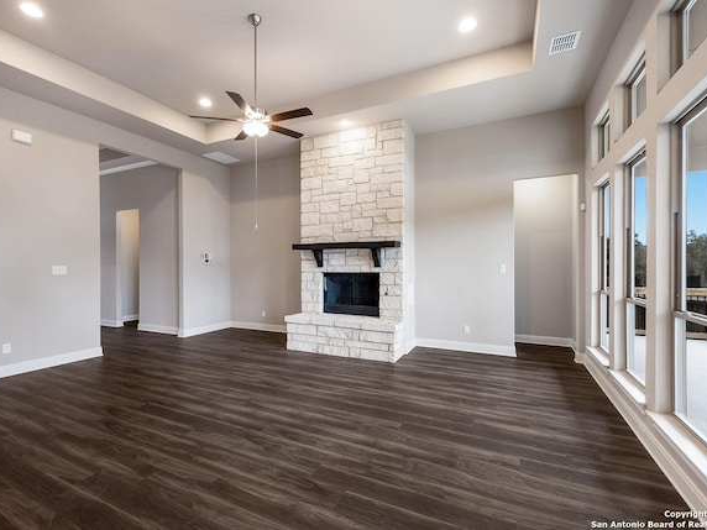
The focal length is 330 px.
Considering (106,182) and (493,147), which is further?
(106,182)

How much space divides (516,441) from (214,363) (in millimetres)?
3563

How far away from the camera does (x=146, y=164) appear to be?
259 inches

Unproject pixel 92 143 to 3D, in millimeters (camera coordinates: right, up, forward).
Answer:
(-3755, 1737, 4594)

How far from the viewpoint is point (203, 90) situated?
14.9 ft

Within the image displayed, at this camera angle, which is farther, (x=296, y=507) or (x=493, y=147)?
(x=493, y=147)

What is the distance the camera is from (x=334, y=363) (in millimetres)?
4422

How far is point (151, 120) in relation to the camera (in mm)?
4737

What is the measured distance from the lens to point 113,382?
361 centimetres

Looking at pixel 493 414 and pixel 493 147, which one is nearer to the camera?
pixel 493 414

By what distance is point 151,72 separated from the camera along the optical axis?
4.06 metres

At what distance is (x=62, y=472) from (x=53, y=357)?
3014 millimetres

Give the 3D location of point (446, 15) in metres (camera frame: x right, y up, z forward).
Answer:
(0.89, 2.40, 3.24)

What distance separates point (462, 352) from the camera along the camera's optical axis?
4.94m

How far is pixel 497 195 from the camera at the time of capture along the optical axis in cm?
488

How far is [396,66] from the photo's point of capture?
4059 millimetres

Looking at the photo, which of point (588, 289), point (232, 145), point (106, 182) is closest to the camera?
point (588, 289)

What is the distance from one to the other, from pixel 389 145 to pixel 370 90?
767 millimetres

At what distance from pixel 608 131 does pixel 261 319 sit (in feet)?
19.8

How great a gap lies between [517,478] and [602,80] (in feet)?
13.0

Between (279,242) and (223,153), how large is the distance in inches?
77.0

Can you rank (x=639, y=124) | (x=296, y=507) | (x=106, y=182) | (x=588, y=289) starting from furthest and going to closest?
(x=106, y=182) → (x=588, y=289) → (x=639, y=124) → (x=296, y=507)

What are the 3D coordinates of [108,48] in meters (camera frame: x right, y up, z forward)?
(-2.73, 2.41, 3.57)
